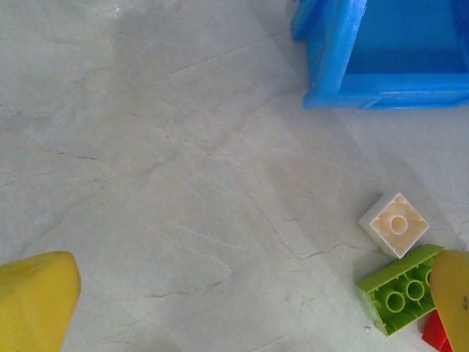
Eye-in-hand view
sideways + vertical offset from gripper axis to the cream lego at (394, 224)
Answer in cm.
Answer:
Right by 9.7 cm and down by 8.6 cm.
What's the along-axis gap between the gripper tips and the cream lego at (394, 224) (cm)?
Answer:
12.0 cm.
